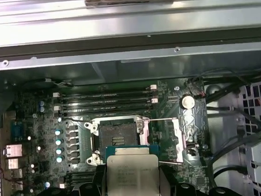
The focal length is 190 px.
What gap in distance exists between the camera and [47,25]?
1.062ft

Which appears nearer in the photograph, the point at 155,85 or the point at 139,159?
the point at 139,159

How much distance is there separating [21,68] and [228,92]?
297 mm

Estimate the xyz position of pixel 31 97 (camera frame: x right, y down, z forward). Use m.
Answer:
(-0.159, -0.001, 0.290)

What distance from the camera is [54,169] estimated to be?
0.280m

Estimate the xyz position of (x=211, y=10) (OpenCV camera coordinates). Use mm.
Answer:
(143, -155, 334)

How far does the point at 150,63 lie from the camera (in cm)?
20.7

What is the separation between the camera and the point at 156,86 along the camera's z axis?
300mm

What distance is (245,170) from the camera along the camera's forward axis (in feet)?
0.995

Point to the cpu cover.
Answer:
(162, 138)

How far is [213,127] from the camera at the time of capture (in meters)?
0.311

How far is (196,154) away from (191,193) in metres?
0.205

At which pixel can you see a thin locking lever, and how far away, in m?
[160,119], 0.294 m

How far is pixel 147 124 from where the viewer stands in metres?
0.293

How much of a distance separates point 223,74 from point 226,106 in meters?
0.057

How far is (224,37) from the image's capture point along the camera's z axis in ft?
0.503

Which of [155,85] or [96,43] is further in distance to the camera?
[155,85]

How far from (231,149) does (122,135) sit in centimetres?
14.9

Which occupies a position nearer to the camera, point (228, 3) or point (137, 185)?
point (137, 185)
